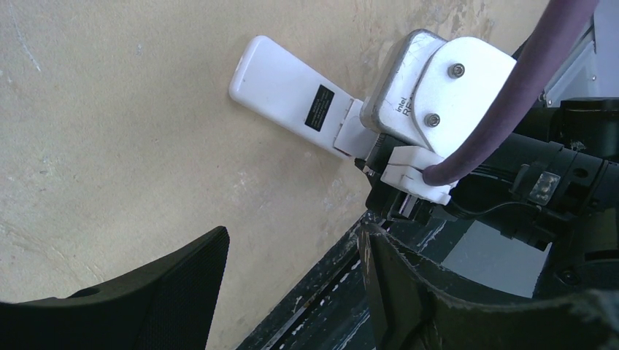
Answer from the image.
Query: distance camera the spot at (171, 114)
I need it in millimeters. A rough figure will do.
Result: 225 mm
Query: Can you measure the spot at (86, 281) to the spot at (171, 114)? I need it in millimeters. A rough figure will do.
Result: 130 mm
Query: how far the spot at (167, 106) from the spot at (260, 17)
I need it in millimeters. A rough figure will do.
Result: 101 mm
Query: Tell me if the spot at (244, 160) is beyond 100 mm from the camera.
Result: yep
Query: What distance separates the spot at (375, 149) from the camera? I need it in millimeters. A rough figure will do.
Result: 130 mm
